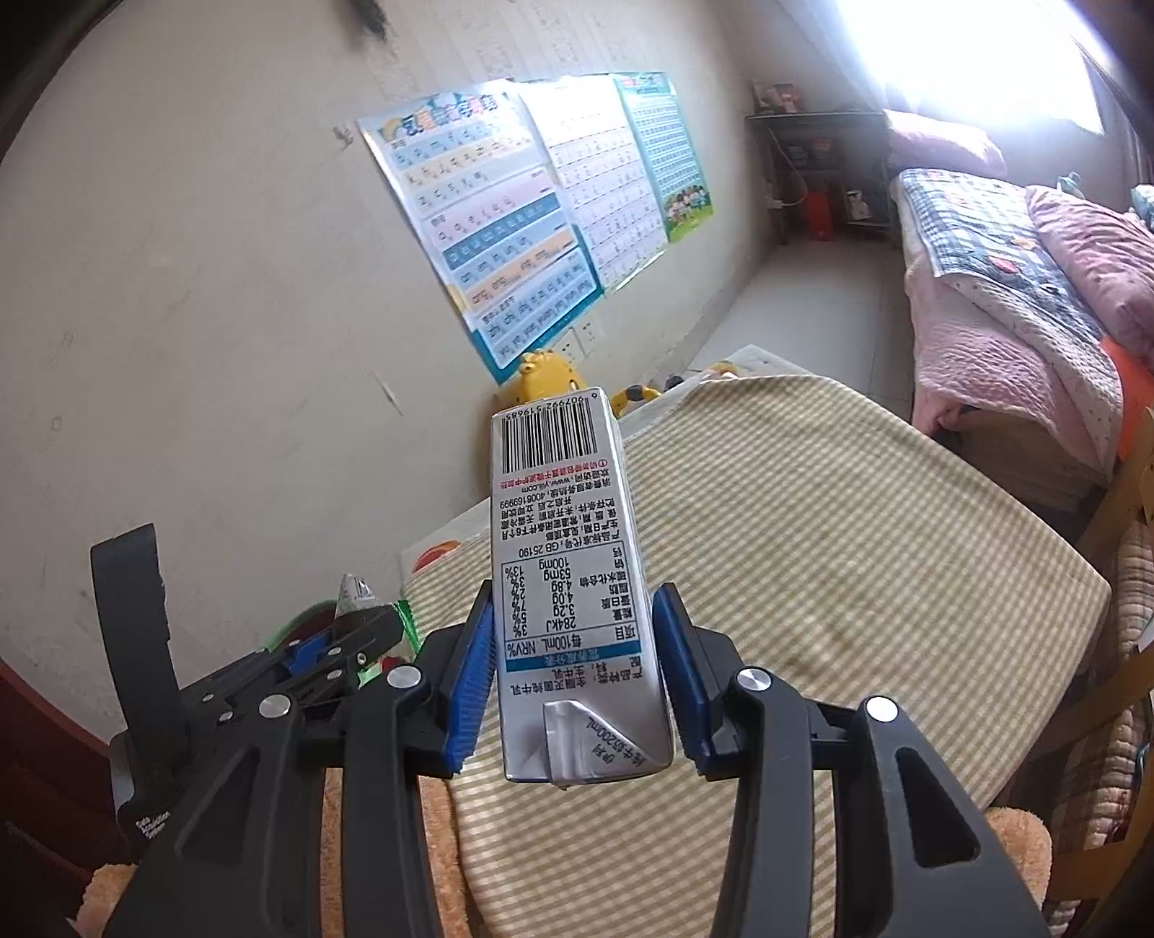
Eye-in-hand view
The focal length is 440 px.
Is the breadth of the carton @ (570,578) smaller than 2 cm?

no

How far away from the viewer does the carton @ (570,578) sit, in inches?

4.3 in

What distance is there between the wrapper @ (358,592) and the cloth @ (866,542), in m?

0.362 m

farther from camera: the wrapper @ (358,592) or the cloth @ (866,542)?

the cloth

